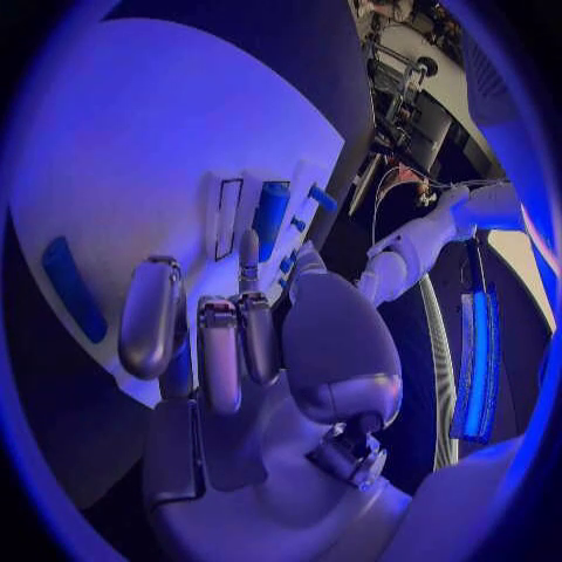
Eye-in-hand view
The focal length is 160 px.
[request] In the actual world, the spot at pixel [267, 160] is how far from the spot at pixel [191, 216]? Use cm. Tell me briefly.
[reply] 7.6 cm
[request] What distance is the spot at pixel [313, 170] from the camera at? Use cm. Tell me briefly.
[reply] The camera is 20.4 cm from the spot at pixel [313, 170].
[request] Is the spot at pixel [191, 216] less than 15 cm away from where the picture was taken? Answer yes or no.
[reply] yes
